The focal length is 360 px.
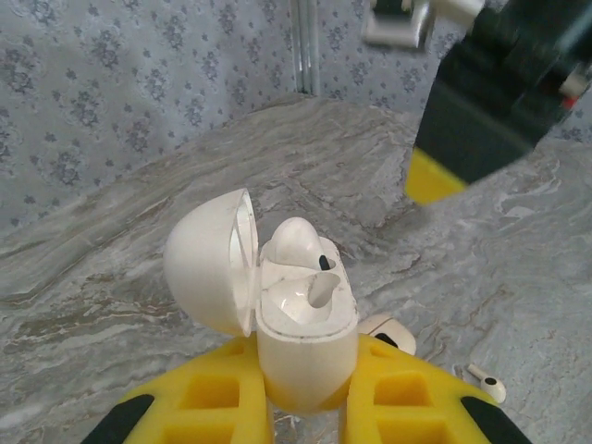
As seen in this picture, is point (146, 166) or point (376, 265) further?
point (146, 166)

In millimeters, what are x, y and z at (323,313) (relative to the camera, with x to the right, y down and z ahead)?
(4, 18, 72)

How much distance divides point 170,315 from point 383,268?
0.205m

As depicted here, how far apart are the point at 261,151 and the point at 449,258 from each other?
33.7 cm

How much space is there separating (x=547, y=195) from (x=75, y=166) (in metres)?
0.624

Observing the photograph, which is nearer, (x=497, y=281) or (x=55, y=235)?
(x=497, y=281)

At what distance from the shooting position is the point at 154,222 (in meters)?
0.444

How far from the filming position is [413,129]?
0.602 metres

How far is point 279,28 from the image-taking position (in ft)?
2.457

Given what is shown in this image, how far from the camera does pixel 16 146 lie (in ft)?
1.466

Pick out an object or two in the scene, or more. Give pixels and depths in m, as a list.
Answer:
- white charging case (305,314): 0.072 m

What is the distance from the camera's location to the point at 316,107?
0.711 metres

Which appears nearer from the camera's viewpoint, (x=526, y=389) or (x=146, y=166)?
(x=526, y=389)

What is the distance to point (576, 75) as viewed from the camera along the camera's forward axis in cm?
16.1

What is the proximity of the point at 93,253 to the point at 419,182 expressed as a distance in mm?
362

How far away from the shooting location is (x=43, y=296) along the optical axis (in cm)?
35.7

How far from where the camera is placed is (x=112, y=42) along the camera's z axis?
50.0cm

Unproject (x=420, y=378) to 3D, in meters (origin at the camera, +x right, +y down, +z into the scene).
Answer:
(0.022, 0.029, 0.067)
